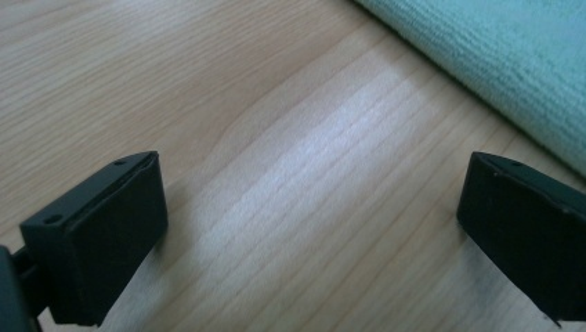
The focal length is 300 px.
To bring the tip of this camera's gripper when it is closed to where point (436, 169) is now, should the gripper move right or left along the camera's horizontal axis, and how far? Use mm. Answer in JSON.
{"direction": "right", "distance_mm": 40}

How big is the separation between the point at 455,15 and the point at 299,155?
0.079m

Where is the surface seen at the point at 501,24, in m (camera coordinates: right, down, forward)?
(0.078, -0.053, 0.112)

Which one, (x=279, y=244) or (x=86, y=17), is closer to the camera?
(x=279, y=244)

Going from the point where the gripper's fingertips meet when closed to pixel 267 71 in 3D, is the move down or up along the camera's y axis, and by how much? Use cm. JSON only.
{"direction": "up", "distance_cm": 4.0}

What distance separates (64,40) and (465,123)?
0.536ft

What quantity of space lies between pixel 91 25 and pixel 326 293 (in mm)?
141

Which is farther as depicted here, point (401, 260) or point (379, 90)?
point (379, 90)

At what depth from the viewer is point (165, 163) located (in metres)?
0.103

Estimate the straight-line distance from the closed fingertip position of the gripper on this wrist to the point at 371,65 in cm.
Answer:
4.9

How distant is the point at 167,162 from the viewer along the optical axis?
10.4 cm

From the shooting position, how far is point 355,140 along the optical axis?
0.108m

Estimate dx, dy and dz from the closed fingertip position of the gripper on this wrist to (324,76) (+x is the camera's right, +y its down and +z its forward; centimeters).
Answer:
(0.2, -3.7, 0.7)

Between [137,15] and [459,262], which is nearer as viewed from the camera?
[459,262]

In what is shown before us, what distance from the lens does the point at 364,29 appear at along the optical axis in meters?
0.128

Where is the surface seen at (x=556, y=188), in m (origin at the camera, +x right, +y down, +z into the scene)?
(0.056, 0.005, 0.063)

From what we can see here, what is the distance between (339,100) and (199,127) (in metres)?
0.053

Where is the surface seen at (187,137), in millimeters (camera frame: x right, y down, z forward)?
(-38, -10, 107)

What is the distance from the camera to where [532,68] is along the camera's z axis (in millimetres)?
101

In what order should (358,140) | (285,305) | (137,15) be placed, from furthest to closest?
(137,15)
(358,140)
(285,305)

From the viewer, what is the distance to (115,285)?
2.52 inches

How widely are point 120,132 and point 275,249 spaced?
0.070 meters

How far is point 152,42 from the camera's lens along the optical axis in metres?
0.123

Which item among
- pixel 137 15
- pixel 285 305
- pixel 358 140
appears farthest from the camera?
pixel 137 15

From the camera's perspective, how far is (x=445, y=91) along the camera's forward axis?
117mm

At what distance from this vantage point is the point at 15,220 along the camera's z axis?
0.095 m
